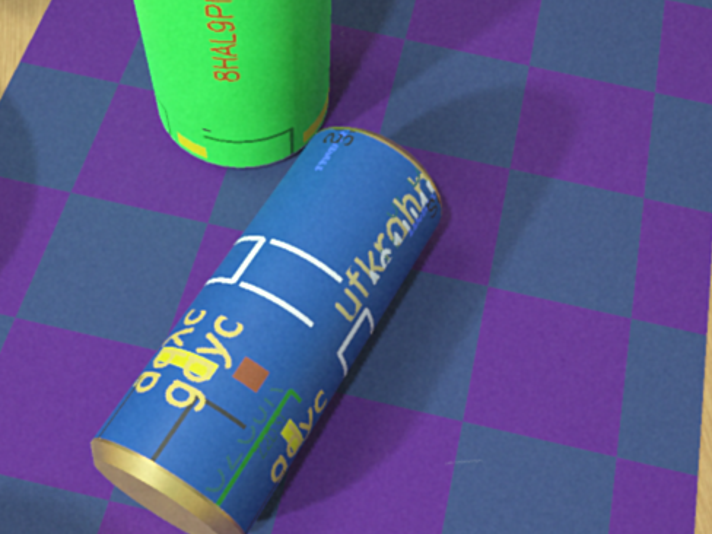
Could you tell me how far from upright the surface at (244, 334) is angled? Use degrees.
90 degrees.
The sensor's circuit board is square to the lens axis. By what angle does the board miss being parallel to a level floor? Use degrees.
28 degrees.
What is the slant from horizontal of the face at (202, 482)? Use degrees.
29 degrees.
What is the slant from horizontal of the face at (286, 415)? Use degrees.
53 degrees.
